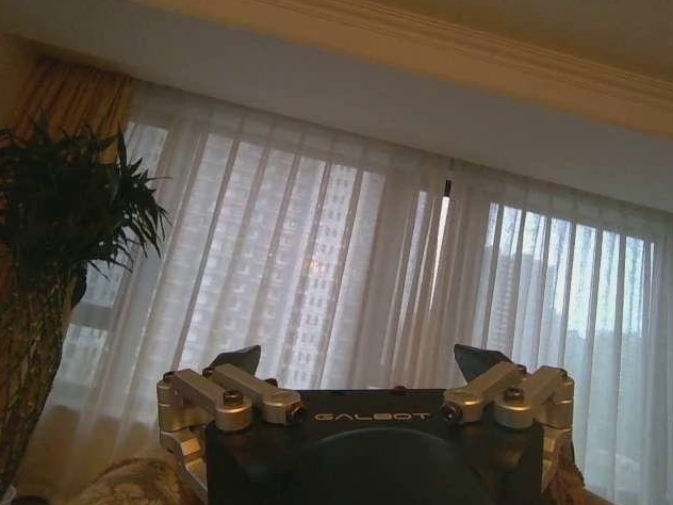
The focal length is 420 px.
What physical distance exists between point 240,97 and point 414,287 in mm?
1432

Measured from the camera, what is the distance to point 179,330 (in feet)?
7.439

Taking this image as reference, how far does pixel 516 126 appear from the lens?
1.923 meters

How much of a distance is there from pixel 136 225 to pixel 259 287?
726 mm

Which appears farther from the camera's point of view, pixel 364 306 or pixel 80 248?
pixel 364 306

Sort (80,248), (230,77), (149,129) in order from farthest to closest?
1. (149,129)
2. (230,77)
3. (80,248)

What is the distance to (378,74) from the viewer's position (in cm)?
176.4

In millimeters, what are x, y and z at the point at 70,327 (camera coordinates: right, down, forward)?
(-1393, 394, 2179)

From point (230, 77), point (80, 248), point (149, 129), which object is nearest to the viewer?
point (80, 248)

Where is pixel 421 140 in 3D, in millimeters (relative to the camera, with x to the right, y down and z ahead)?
(455, -605, 2254)

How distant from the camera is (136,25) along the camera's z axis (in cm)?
177.3

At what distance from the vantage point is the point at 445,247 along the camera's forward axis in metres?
2.546

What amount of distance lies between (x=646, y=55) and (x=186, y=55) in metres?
1.949

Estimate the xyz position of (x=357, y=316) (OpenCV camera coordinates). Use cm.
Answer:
(11.9, 36.7, 239.5)

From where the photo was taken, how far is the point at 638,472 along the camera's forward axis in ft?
7.818

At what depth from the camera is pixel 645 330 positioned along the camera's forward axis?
2.549 metres

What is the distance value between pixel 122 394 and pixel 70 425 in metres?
0.296

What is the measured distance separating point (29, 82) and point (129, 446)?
198.3 cm

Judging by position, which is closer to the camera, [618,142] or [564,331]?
[618,142]

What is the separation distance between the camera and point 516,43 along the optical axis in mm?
1706

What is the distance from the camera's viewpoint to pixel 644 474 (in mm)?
2385

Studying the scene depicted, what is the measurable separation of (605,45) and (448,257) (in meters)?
1.286

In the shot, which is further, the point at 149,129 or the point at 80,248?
the point at 149,129
